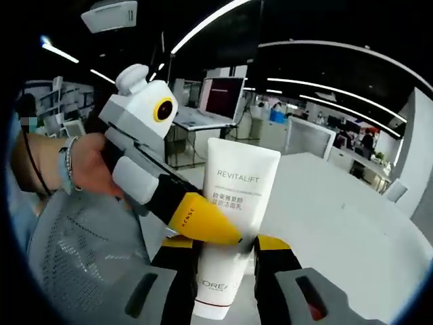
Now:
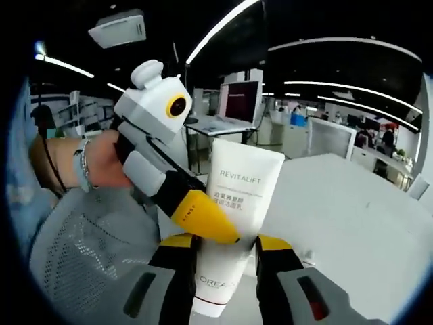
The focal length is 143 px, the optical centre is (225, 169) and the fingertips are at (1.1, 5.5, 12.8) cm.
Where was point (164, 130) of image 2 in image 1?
[151, 134]
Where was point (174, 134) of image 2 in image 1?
[161, 138]
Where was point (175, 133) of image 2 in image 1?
[162, 135]
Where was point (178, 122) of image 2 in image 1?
[165, 126]
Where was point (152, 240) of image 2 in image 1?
[137, 241]
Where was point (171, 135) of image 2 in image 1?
[158, 138]
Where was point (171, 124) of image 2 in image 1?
[158, 128]
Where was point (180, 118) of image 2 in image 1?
[166, 122]
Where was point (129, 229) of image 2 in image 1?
[113, 230]
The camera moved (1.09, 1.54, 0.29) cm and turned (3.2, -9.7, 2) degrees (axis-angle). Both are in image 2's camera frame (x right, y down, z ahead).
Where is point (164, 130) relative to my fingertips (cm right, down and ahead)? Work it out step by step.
In image 1: (151, 134)
Lens distortion: noticeable, but triangulation still works here
With the camera's turn undone = (151, 134) rotated by (-3.2, 9.7, -2) degrees = (179, 146)
Shift in y = 146 - 130 = 16 px
Pixels from centre = 146 - 169 = -23 px
Depth = (focal length * move down - pixels from centre * move ahead) / shift = (143 * 1.54 - (-23) * 0.29) / 16 = (220.22 - (-6.67)) / 16 = 226.89 / 16 = 14.2 cm
Right of the camera ≈ -6.6 cm
Down from the camera ≈ -4.3 cm
Offset = (right, down, depth) - fingertips = (-6.6, -4.3, 14.2) - (1.1, 5.5, 12.8) = (-7.7, -9.8, 1.4) cm
Is that point where the fingertips would close? no
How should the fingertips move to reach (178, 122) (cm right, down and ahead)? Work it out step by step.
In image 1: (165, 126)
Lens distortion: small
With the camera's turn undone = (165, 126) rotated by (-3.2, 9.7, -2) degrees = (191, 138)
Shift in y = 138 - 122 = 16 px
Pixels from centre = 138 - 169 = -31 px
Depth = (focal length * move down - pixels from centre * move ahead) / shift = (143 * 1.54 - (-31) * 0.29) / 16 = (220.22 - (-8.99)) / 16 = 229.21 / 16 = 14.3 cm
Right of the camera ≈ -5.0 cm
Down from the camera ≈ -5.1 cm
Offset = (right, down, depth) - fingertips = (-5.0, -5.1, 14.3) - (1.1, 5.5, 12.8) = (-6.1, -10.6, 1.5) cm
Is that point where the fingertips would close? no
